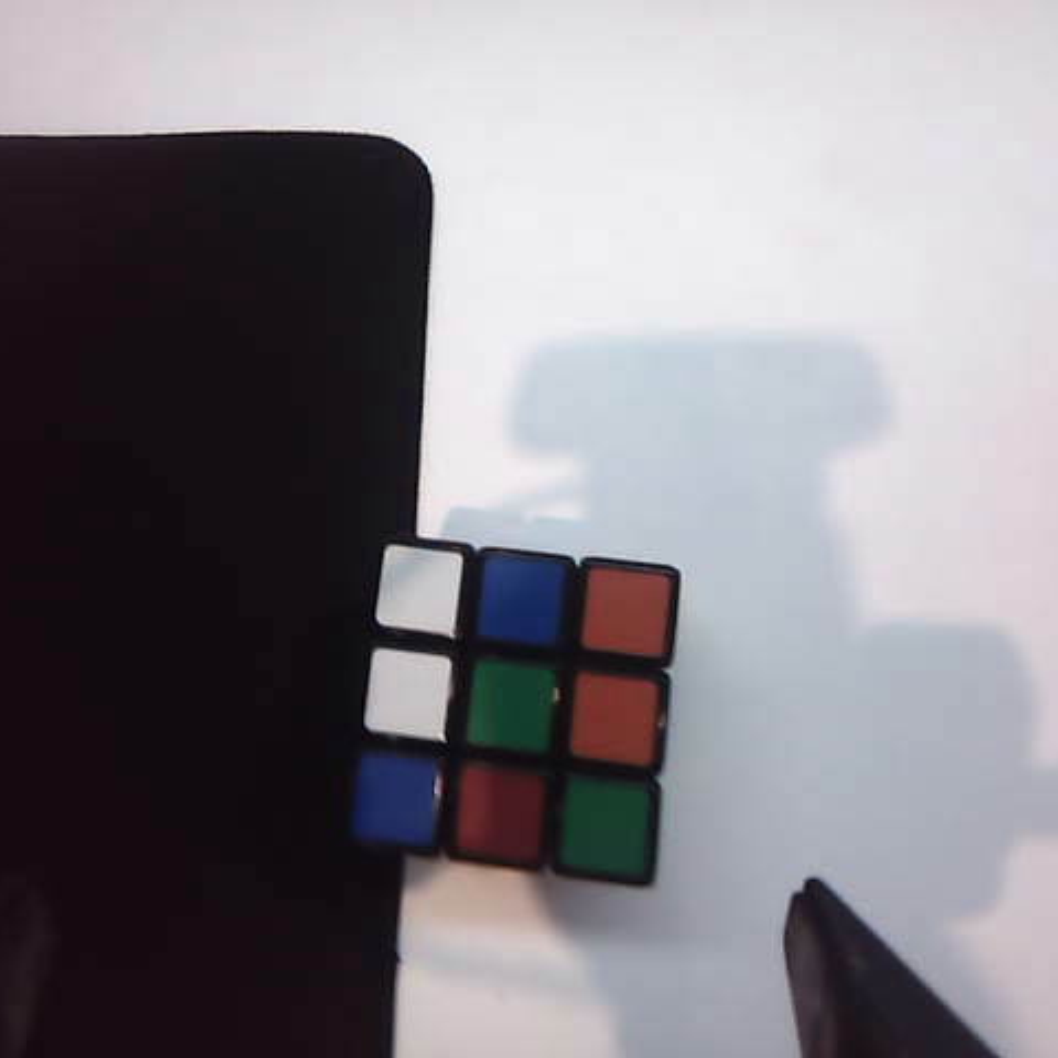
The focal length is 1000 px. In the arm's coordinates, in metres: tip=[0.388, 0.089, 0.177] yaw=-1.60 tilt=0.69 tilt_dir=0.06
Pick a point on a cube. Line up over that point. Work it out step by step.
Cube: pixel (516, 708)
Spot straight below the gripper: (503, 799)
Error right in the image ≈ 0.002 m
Error up in the image ≈ 0.016 m
Image right, in the arm's axes = (cos(yaw), sin(yaw)) = (cos(-1.60), sin(-1.60)) = (-0.029, -1.000)
Image up, in the arm's axes = (-sin(yaw), cos(yaw)) = (1.000, -0.029)
Move = error right × image right + error up × image up = 0.002 × (-0.029, -1.000) + 0.016 × (1.000, -0.029) = (0.016, -0.002) m
New position = tip + move = (0.388, 0.089) + (0.016, -0.002) = (0.404, 0.087) m
Length of the move = √(0.016² + (-0.002)²) = 0.016 m
Lined up to begin with (within 0.02 m)? 0.016 < 0.02, so yes
